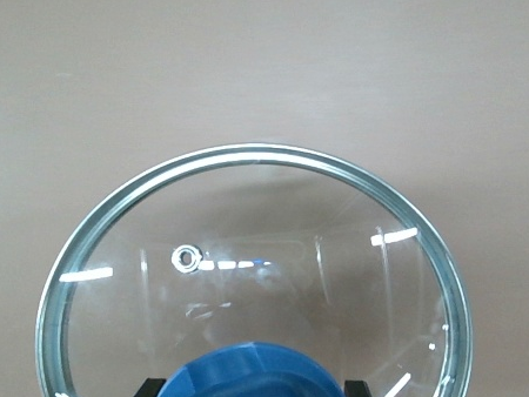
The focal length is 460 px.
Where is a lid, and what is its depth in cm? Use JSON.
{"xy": [281, 246], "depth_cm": 32.9}
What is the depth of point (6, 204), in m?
0.342
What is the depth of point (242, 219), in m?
0.328
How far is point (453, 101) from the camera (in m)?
0.308
